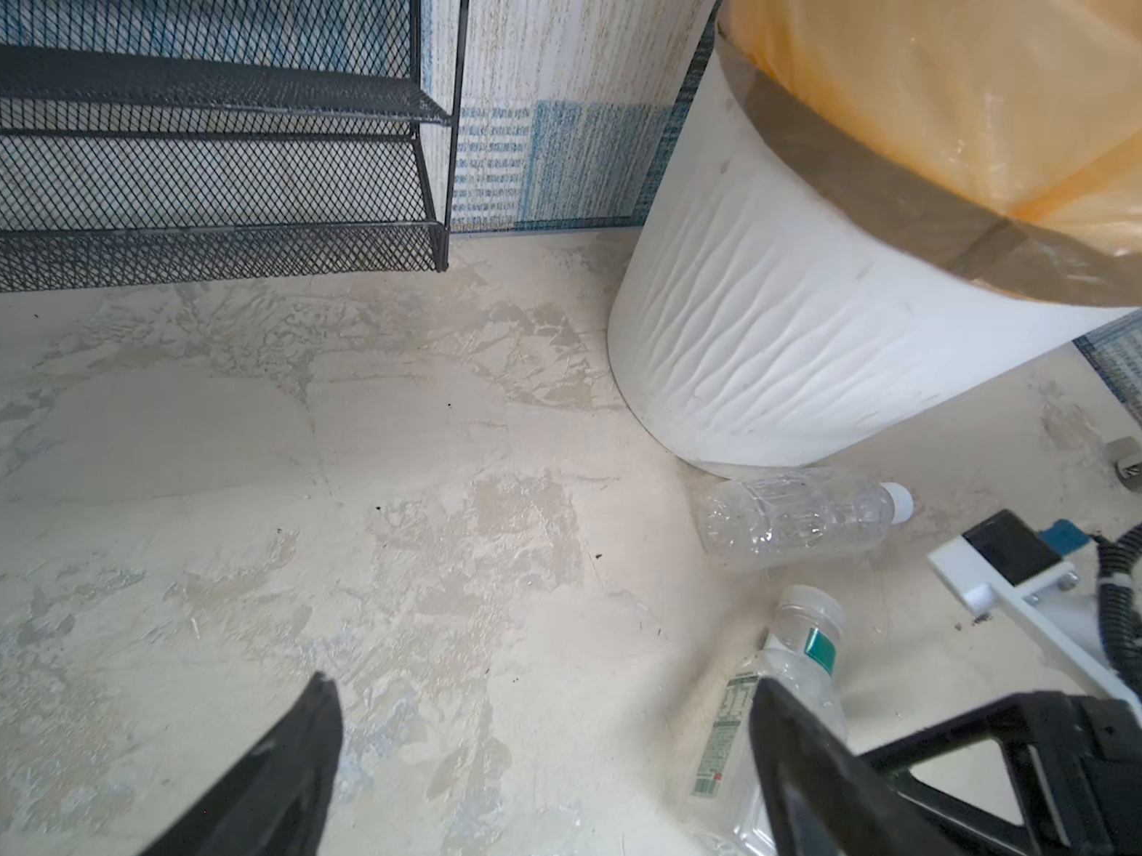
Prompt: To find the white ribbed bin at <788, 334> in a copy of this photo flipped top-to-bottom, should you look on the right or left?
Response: right

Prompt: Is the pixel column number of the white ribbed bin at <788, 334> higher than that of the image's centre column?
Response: yes

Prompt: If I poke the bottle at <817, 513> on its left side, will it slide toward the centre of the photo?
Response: no

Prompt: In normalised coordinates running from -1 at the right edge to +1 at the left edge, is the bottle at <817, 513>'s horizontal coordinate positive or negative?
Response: negative

